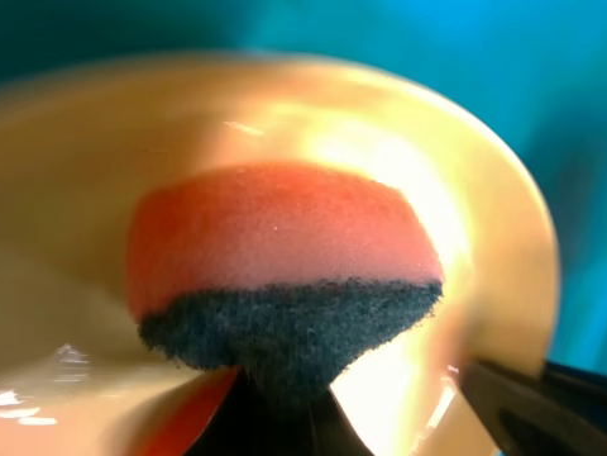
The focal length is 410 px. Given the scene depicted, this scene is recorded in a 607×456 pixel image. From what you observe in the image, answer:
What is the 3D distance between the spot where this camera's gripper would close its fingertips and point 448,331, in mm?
62

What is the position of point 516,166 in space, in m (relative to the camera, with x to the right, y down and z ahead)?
(0.059, -0.017, 0.118)

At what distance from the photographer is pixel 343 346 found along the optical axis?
0.08 m

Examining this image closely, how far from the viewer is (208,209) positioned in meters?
0.08

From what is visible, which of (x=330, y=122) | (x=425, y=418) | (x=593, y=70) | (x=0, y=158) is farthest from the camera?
(x=425, y=418)

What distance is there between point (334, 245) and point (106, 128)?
0.153 ft

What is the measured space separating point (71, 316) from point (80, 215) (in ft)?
0.07

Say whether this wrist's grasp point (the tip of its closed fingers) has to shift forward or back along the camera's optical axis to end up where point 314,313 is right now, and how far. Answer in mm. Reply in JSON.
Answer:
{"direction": "back", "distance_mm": 18}

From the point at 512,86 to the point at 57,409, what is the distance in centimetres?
13.3

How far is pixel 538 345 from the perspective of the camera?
16.3 cm

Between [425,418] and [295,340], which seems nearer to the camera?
[295,340]

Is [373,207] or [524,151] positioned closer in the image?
[373,207]

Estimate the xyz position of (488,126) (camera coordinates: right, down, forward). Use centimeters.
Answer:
(4.7, -2.6, 10.7)

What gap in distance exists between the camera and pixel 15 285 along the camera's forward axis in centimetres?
7.5

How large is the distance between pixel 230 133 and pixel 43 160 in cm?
3.3

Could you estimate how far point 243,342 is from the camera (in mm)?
76

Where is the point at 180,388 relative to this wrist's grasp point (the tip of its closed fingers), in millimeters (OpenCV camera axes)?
(-23, 4, 2)

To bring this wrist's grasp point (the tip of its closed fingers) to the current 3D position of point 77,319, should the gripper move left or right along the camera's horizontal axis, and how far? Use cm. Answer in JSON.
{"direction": "left", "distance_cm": 4.0}

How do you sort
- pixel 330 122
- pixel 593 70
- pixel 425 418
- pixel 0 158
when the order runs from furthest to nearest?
pixel 425 418 → pixel 593 70 → pixel 330 122 → pixel 0 158

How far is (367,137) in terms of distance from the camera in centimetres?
9.1

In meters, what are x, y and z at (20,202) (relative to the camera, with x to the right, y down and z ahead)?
(-0.050, -0.005, 0.070)

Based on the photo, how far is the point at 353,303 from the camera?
0.08m

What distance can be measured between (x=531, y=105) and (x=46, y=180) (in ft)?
0.38

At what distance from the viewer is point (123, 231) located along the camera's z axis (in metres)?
0.08

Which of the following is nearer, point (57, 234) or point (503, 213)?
point (57, 234)

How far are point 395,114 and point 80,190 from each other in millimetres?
67

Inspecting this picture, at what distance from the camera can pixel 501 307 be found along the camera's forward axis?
0.459 ft
